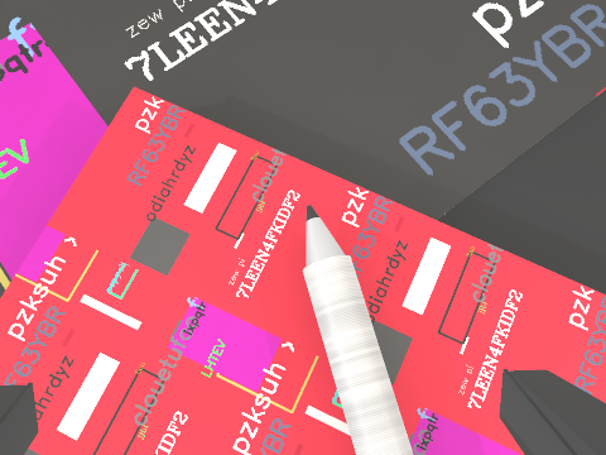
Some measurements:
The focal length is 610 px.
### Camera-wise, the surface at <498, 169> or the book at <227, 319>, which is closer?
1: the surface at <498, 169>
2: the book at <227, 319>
2

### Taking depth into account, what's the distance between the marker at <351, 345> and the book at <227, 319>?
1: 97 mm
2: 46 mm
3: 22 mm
2

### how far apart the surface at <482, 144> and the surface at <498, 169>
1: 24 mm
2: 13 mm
2

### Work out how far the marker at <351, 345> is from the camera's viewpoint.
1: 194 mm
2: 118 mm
1

